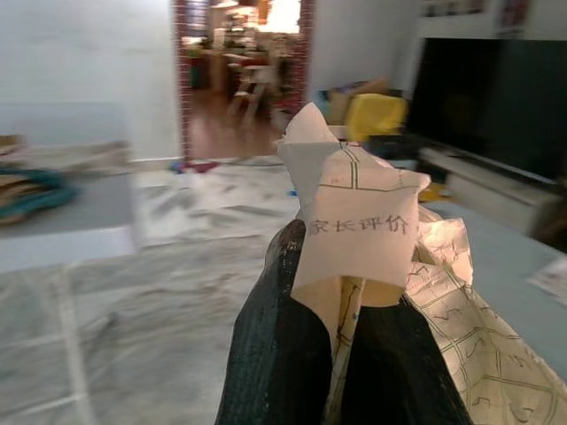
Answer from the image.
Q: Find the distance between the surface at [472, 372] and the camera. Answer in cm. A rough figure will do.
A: 9 cm or so.
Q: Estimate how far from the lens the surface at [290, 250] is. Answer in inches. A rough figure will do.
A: About 3 in from the camera.
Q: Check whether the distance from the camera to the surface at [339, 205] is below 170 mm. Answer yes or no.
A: Yes.
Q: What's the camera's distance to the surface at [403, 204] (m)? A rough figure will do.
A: The surface at [403, 204] sits about 0.07 m away.
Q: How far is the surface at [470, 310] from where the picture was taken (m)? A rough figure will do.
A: That's 0.10 m.
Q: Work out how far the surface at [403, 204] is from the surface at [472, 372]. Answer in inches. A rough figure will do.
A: Estimated: 2 in.
